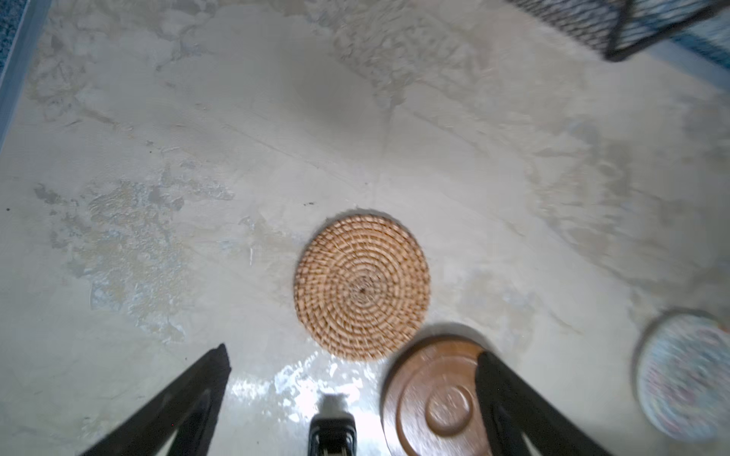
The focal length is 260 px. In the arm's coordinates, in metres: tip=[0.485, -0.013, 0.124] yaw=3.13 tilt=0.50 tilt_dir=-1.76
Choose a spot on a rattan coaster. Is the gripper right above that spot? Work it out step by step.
Rattan coaster: at (361, 284)
Going straight down, the gripper lands at: (334, 294)
Error right in the image ≈ 0.021 m
Error up in the image ≈ 0.007 m
Image right, in the arm's axes = (cos(yaw), sin(yaw)) = (cos(3.13), sin(3.13)) = (-1.000, 0.012)
Image up, in the arm's axes = (-sin(yaw), cos(yaw)) = (-0.012, -1.000)
Move = error right * image right + error up * image up = 0.021 * (-1.000, 0.012) + 0.007 * (-0.012, -1.000) = (-0.021, -0.007) m
New position = tip + move = (0.485, -0.013) + (-0.021, -0.007) = (0.464, -0.020) m
Length of the move = sqrt((-0.021)^2 + (-0.007)^2) = 0.022 m
Lined up (within 0.02 m)? 0.022 >= 0.02, so no
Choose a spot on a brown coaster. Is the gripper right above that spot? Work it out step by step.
Brown coaster: at (432, 415)
Going straight down, the gripper lands at: (334, 294)
Error right in the image ≈ 0.080 m
Error up in the image ≈ -0.095 m
Image right, in the arm's axes = (cos(yaw), sin(yaw)) = (cos(3.13), sin(3.13)) = (-1.000, 0.012)
Image up, in the arm's axes = (-sin(yaw), cos(yaw)) = (-0.012, -1.000)
Move = error right * image right + error up * image up = 0.080 * (-1.000, 0.012) + (-0.095) * (-0.012, -1.000) = (-0.079, 0.096) m
New position = tip + move = (0.485, -0.013) + (-0.079, 0.096) = (0.406, 0.083) m
Length of the move = sqrt((-0.079)^2 + 0.096^2) = 0.124 m
Lined up (within 0.02 m)? 0.124 >= 0.02, so no
